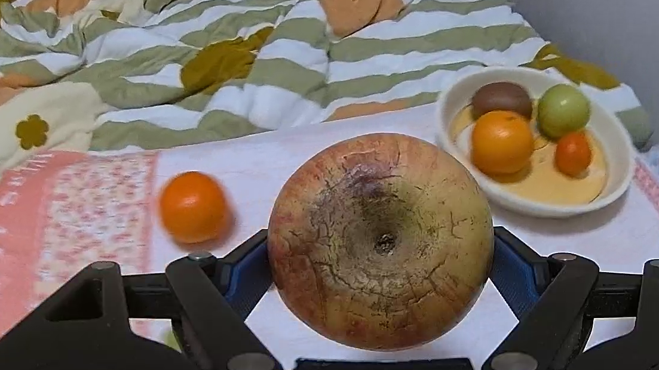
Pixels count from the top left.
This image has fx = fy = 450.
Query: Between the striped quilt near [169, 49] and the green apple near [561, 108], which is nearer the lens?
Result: The green apple.
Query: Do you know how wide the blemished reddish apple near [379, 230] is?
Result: 65 millimetres.
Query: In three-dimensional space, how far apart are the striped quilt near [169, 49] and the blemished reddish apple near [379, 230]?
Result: 814 millimetres.
